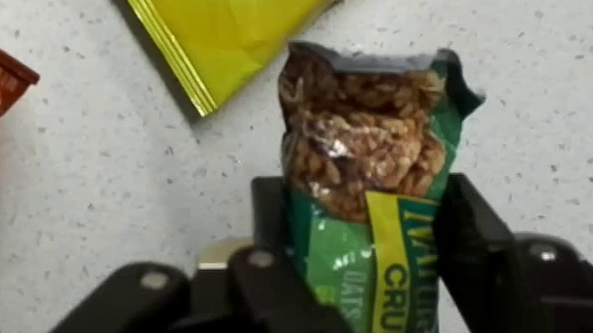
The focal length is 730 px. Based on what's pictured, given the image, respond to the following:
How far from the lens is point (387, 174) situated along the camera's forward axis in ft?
0.534

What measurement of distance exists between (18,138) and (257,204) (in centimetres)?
16.5

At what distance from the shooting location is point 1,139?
28.2 centimetres

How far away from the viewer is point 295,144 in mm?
168

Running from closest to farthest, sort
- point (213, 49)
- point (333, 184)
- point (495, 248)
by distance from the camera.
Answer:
point (495, 248) < point (333, 184) < point (213, 49)

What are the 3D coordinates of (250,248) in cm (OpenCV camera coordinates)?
(-0.8, 1.5, 13.1)

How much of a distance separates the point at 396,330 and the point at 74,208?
0.561 ft

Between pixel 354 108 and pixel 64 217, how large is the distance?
0.540 feet

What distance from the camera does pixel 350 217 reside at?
0.160 meters

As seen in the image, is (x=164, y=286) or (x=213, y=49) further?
(x=213, y=49)

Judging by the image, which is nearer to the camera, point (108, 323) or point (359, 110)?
point (108, 323)

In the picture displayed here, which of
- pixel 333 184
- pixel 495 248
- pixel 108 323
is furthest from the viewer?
pixel 333 184

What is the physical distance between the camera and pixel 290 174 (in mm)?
167

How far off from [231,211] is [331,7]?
95 mm

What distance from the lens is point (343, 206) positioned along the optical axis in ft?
0.528

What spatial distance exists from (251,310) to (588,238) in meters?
0.247

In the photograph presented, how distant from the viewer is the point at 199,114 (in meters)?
0.295

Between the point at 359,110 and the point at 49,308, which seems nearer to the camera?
the point at 359,110

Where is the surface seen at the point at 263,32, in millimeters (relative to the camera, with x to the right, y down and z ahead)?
(-13, -51, 273)

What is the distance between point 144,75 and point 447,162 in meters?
0.159

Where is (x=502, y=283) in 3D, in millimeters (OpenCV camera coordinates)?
(36, 21, 133)

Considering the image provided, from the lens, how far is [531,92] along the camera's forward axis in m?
0.316

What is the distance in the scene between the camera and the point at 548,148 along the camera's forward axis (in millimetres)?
318
